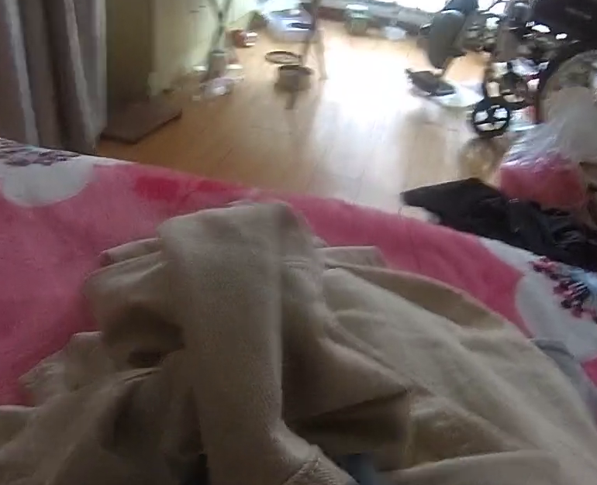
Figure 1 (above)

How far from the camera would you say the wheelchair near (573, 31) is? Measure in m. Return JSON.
{"answer_m": 1.56}
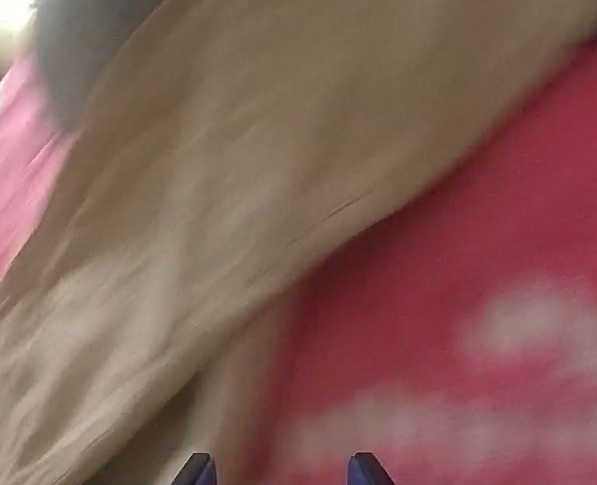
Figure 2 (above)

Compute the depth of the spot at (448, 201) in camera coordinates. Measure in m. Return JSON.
{"answer_m": 0.20}
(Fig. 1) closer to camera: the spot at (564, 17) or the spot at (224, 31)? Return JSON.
{"answer": "spot at (564, 17)"}
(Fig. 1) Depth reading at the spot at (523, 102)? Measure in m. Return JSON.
{"answer_m": 1.78}
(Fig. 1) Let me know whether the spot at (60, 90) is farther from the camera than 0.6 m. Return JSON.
{"answer": true}
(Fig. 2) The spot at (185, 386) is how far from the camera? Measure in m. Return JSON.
{"answer_m": 0.25}
